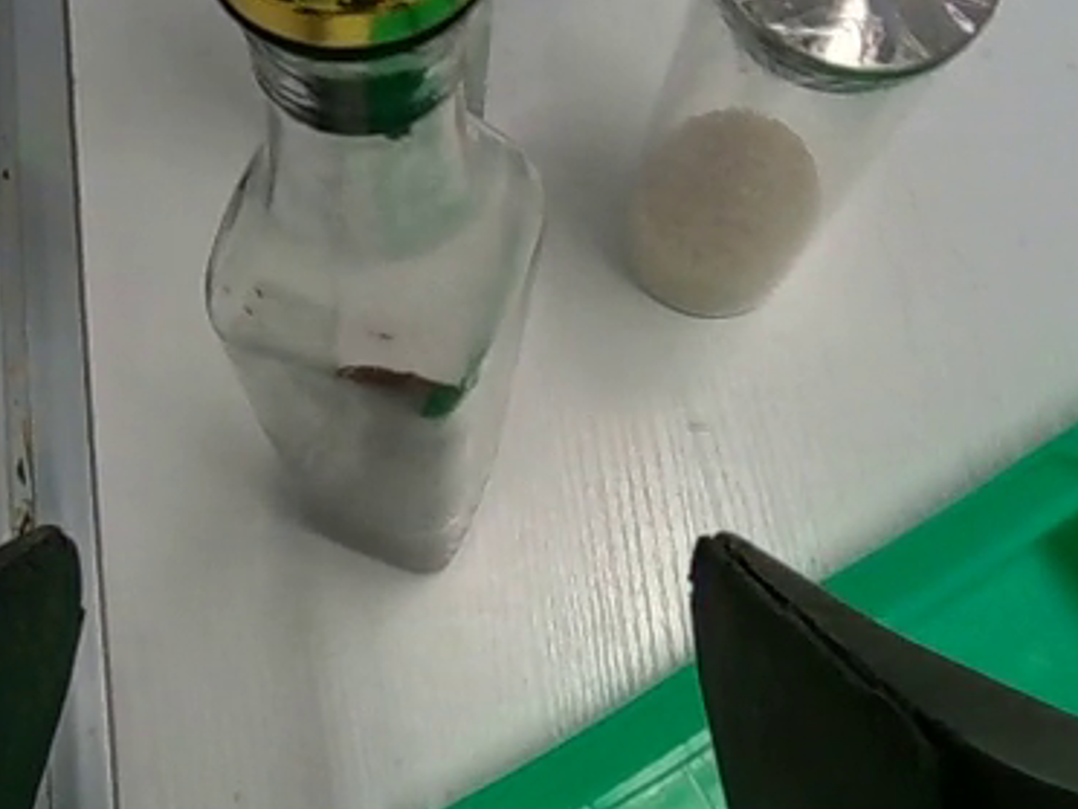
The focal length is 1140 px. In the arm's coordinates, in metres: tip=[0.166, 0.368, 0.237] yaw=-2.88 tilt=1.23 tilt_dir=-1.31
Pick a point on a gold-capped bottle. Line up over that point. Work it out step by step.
Gold-capped bottle: pixel (369, 274)
Going straight down, the gripper lands at: (398, 713)
Error right in the picture ≈ -0.005 m
Error up in the picture ≈ 0.049 m
Picture right, in the arm's axes = (cos(yaw), sin(yaw)) = (cos(-2.88), sin(-2.88)) = (-0.966, -0.259)
Picture up, in the arm's axes = (-sin(yaw), cos(yaw)) = (0.259, -0.966)
Move = error right * picture right + error up * picture up = -0.005 * (-0.966, -0.259) + 0.049 * (0.259, -0.966) = (0.018, -0.046) m
Goal = tip + move = (0.166, 0.368) + (0.018, -0.046) = (0.184, 0.322) m
Length of the move = sqrt(0.018^2 + (-0.046)^2) = 0.049 m
Lined up to begin with (within 0.02 m)? 0.049 >= 0.02, so no
